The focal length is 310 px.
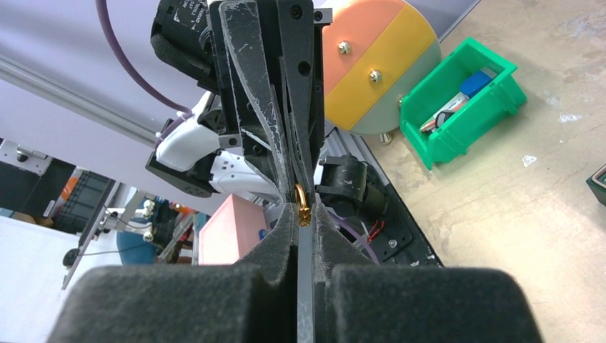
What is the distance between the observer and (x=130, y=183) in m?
0.87

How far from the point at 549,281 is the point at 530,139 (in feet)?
0.62

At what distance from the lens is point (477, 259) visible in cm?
41.7

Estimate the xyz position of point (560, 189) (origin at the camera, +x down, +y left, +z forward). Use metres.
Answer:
(0.016, -0.309, 0.377)

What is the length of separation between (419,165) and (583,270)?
0.902 ft

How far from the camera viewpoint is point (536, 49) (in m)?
0.47

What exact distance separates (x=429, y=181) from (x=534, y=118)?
0.570 feet

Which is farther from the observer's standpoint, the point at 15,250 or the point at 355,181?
the point at 15,250

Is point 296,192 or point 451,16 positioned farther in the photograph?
point 451,16

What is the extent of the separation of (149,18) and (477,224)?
0.69 meters

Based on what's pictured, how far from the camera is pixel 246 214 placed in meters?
0.81

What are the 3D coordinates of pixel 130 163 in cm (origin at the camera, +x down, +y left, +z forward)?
(-3.4, 47.5, 82.1)

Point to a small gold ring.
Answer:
[302, 204]

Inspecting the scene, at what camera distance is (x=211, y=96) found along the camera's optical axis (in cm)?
35.9

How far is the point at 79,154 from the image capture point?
2.575ft

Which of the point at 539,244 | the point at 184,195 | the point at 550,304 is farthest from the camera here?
the point at 184,195

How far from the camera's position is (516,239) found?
0.39 meters

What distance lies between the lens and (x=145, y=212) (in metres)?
1.49
